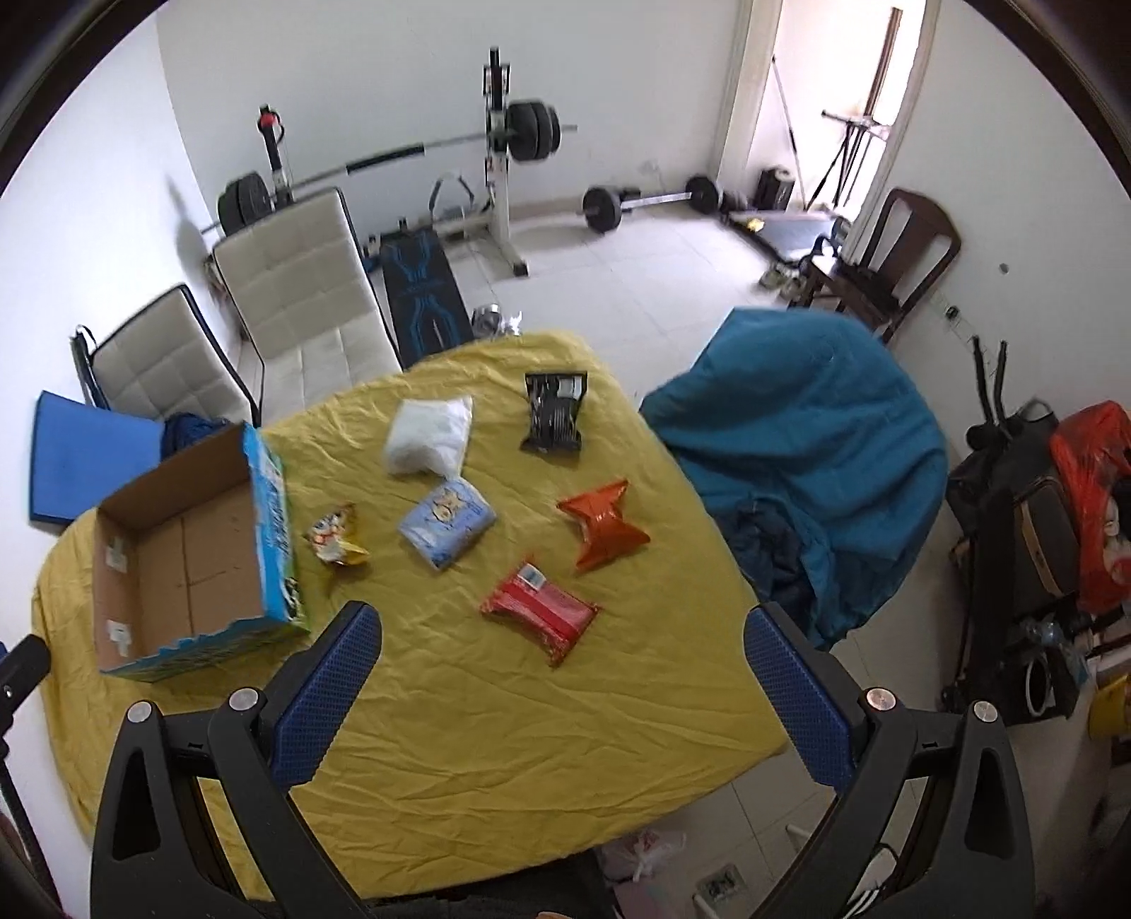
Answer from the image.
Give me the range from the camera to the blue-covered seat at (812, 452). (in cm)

The depth is 57.5 centimetres.

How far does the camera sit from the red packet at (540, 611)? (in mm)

Roughly 415 millimetres.

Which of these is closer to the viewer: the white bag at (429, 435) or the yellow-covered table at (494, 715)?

The yellow-covered table.

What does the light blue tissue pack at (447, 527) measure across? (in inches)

Probably around 3.7 inches.

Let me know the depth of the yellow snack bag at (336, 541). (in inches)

Roughly 17.2 inches from the viewpoint.

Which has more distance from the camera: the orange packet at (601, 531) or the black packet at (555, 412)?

The black packet is deeper.

